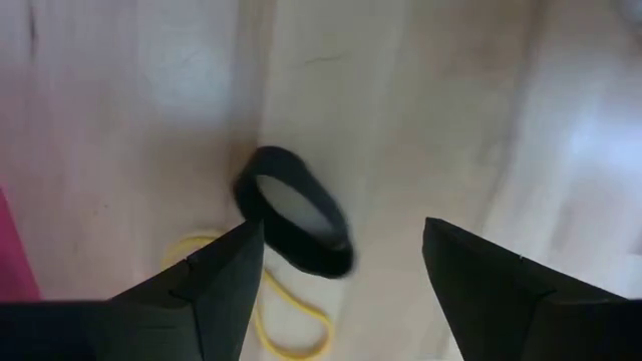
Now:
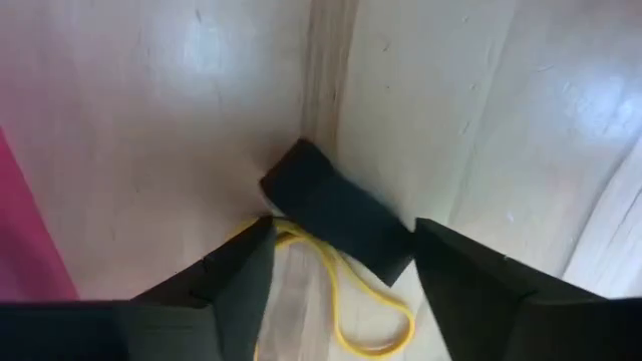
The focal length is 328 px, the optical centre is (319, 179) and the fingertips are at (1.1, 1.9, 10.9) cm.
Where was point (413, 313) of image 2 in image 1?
[332, 322]
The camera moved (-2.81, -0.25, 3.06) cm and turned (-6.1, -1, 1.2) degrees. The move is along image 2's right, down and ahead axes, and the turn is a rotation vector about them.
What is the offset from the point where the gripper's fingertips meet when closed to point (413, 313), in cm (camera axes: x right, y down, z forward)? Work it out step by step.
Match in image 1: (332, 322)
Lens distortion: small
Without the rotation = (332, 322) rotated by (6.1, 1, -1.2) degrees = (340, 282)
Disparity in x = 340 − 413 = -73 px
Pixels from centre = 340 − 319 = 21 px
Depth = (focal length × move right − pixels from centre × move ahead) / disparity = (328 × (-2.81) − 21 × 3.06) / (-73) = (-921.68 − 64.26) / (-73) = -985.94 / (-73) = 13.5 cm
Right of the camera = (x − centre x) × depth / focal length = (413 − 319) × 13.5 / 328 = 3.9 cm
Down from the camera = (y − centre y) × depth / focal length = (313 − 179) × 13.5 / 328 = 5.5 cm
From the fingertips = (right, down, depth) − fingertips = (3.9, 5.5, 13.5) − (1.1, 1.9, 10.9) = (2.8, 3.6, 2.6) cm
Would the fingertips close on that exact spot? no
